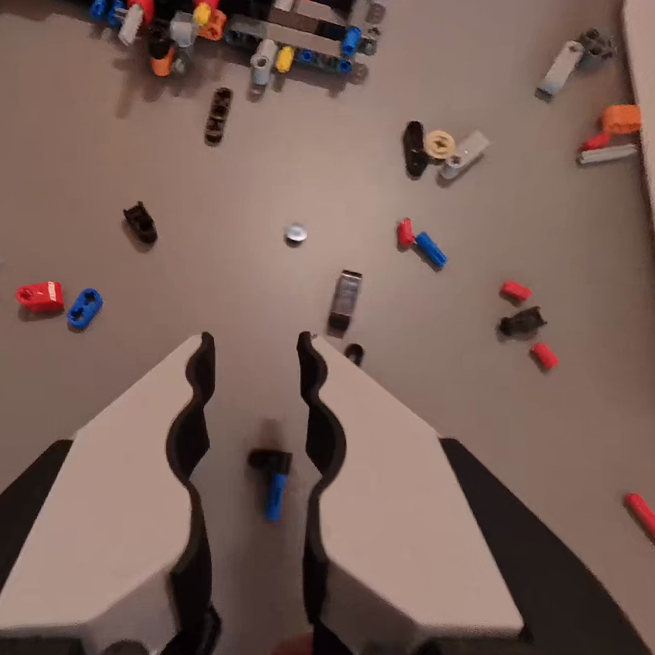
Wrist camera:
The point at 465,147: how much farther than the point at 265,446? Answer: approx. 4.5 centimeters
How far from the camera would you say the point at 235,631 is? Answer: approx. 15.4 centimeters
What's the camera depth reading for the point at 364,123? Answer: approx. 22.7 centimeters
